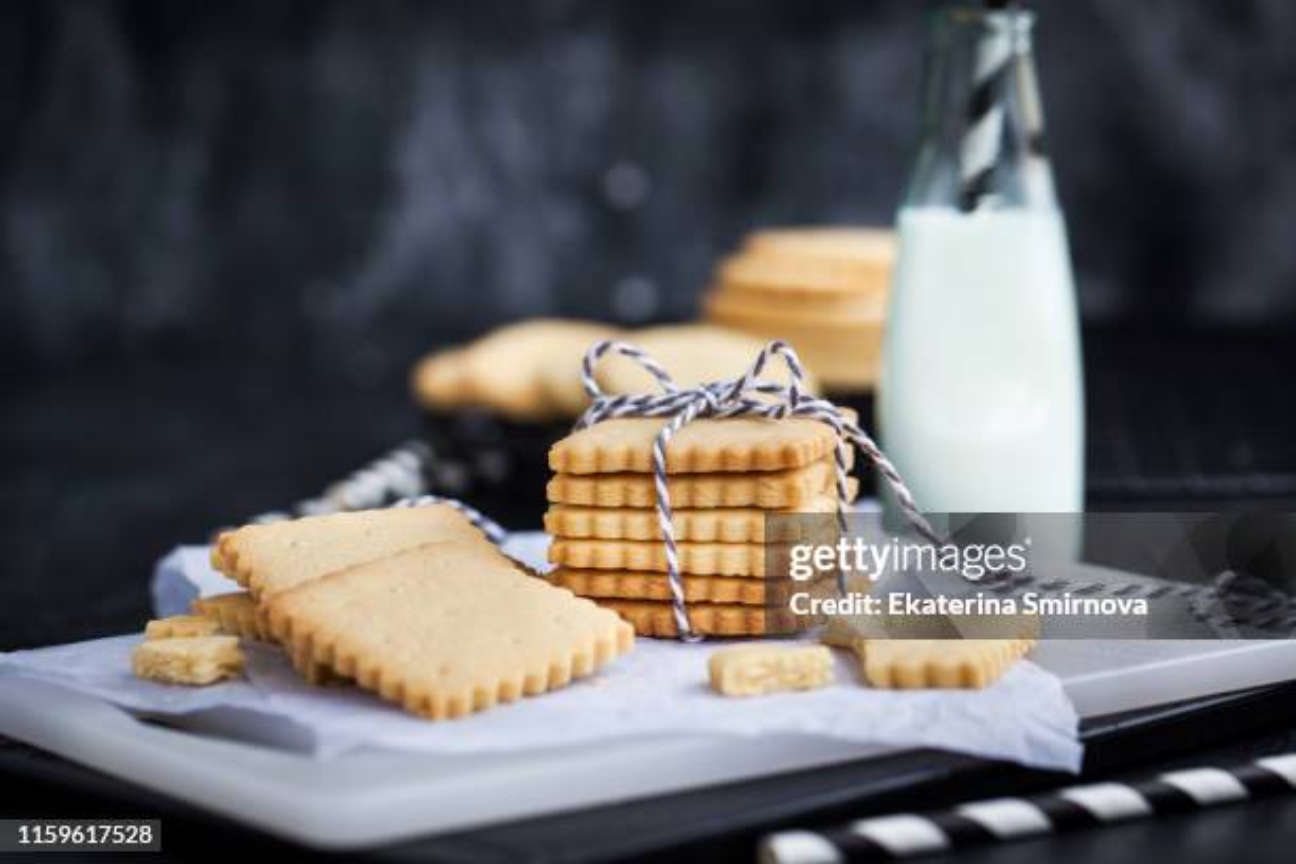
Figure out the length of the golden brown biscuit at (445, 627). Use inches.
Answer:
3.3 in.
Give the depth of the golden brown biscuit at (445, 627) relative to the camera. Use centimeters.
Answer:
69.6 cm.
